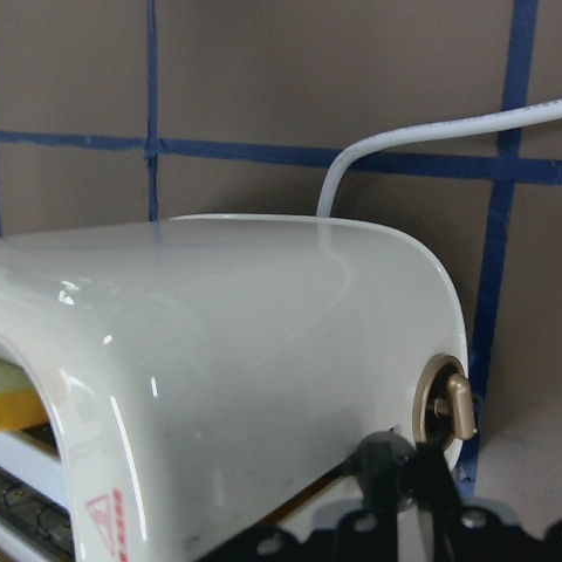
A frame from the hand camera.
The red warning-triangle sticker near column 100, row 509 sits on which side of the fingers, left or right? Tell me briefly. Left!
